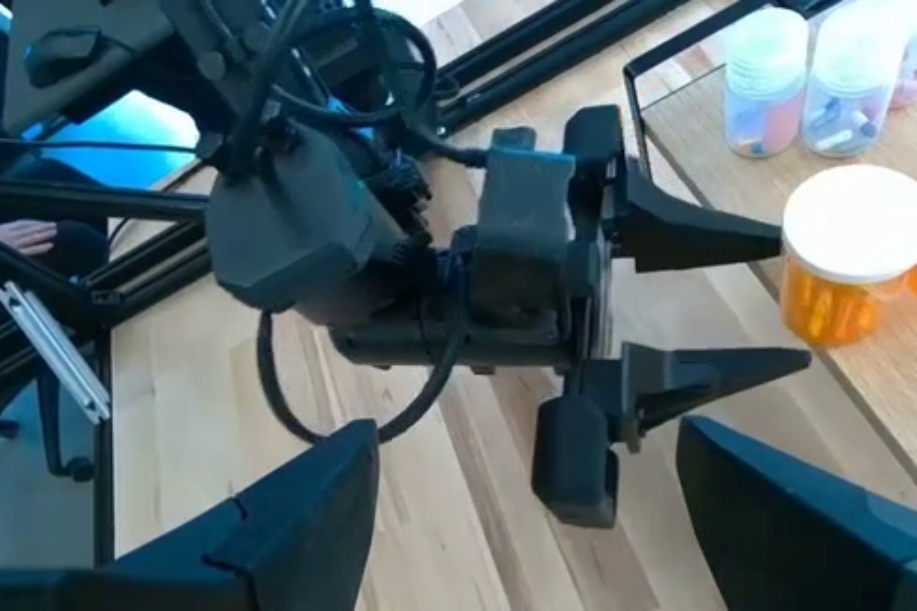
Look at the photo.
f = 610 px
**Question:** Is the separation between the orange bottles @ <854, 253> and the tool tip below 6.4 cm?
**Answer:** nope

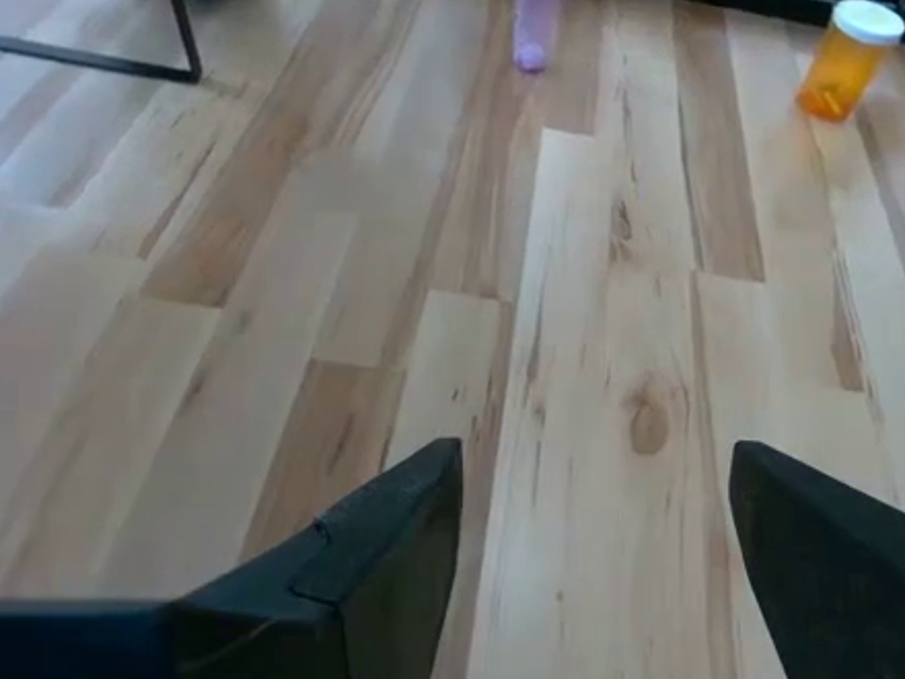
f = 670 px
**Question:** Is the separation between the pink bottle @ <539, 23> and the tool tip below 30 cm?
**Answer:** nope

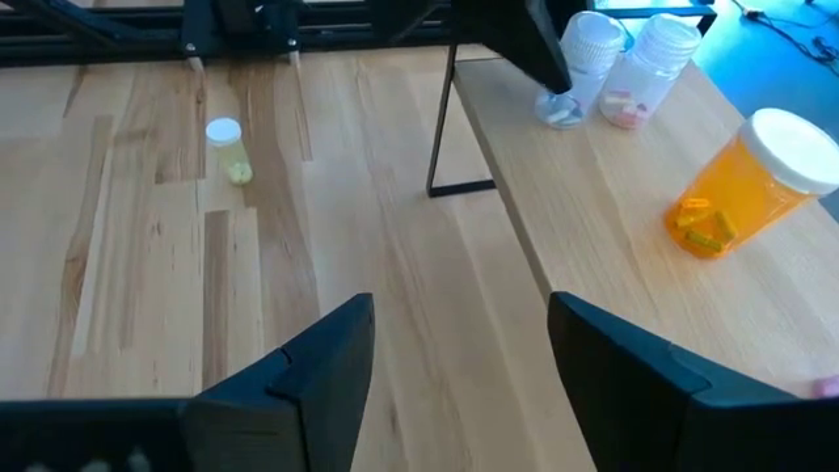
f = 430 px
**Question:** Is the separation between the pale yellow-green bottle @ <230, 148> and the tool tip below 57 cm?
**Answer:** yep

